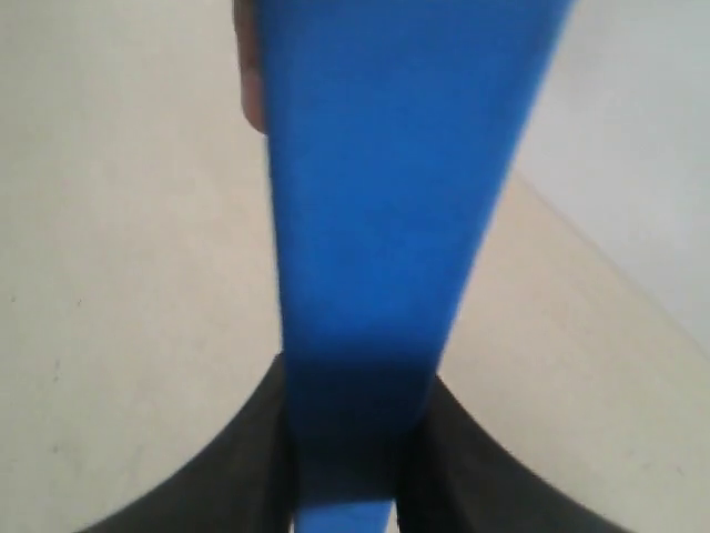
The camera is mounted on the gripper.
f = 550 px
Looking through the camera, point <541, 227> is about 60 centimetres away.
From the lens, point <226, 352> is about 44 centimetres away.
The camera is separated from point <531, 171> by 61 centimetres.
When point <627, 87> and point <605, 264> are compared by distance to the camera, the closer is point <627, 87>.
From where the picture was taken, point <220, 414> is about 41 centimetres away.
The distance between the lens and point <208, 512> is 6 centimetres.
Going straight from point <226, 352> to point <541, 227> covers 36 centimetres.
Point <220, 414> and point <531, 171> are 41 centimetres apart.
